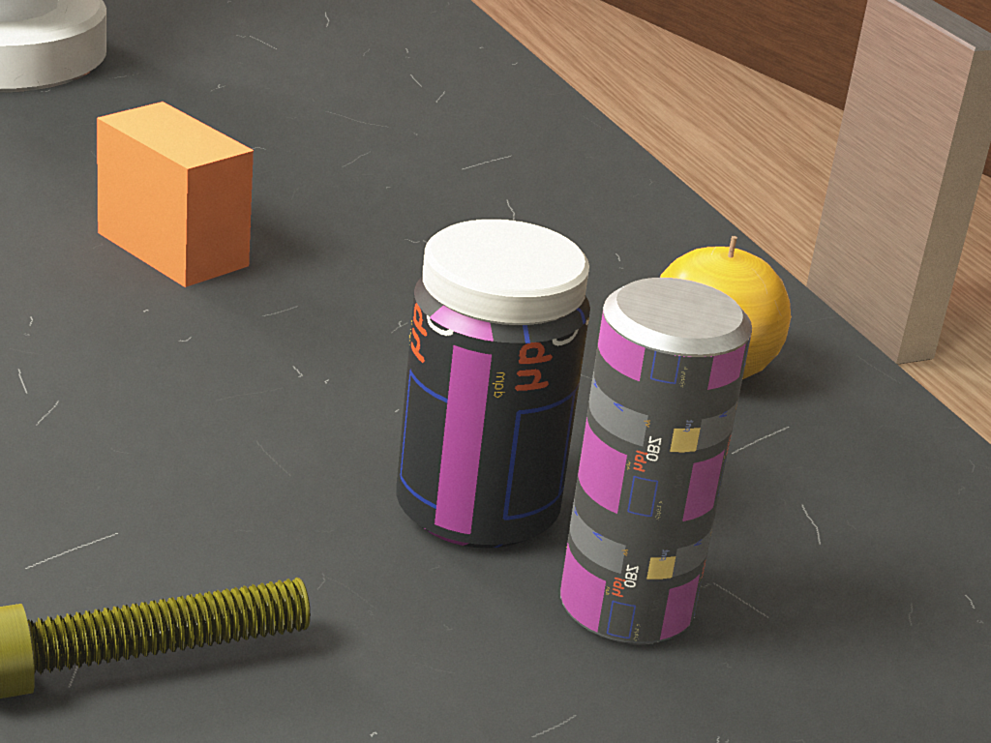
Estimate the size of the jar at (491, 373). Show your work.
Actual size ≈ 13.1 cm
Endpoints: (467, 546), (513, 220)
Size in pixels = √((513 - 467)² + (546 - 220)²) = 329 px
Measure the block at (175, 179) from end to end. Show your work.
Actual size ≈ 9.1 cm
Endpoints: (175, 108), (175, 280)
Size in pixels = 280 - 108 = 172 px
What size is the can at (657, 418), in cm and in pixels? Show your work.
Actual size ≈ 13.9 cm
Endpoints: (613, 640), (685, 280)
Size in pixels = √((685 - 613)² + (640 - 280)²) = 367 px
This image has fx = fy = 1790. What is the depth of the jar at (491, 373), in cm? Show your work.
Distance from the camera = focal length · actual size / size in pixels = 1790 · 13.1 / 329 = 71.3 cm
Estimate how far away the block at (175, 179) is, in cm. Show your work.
Distance from the camera = focal length · actual size / size in pixels = 1790 · 9.1 / 172 = 94.7 cm
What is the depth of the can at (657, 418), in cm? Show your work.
Distance from the camera = focal length · actual size / size in pixels = 1790 · 13.9 / 367 = 67.8 cm
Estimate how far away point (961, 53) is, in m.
2.62
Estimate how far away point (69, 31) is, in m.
1.08
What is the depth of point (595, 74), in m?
3.86
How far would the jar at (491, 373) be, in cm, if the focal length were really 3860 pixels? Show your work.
Distance from the camera = focal length · actual size / size in pixels = 3860 · 13.1 / 329 = 153.7 cm
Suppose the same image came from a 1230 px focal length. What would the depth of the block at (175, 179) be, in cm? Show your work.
Distance from the camera = focal length · actual size / size in pixels = 1230 · 9.1 / 172 = 65.1 cm
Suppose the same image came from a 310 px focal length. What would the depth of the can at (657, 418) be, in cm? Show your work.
Distance from the camera = focal length · actual size / size in pixels = 310 · 13.9 / 367 = 11.7 cm
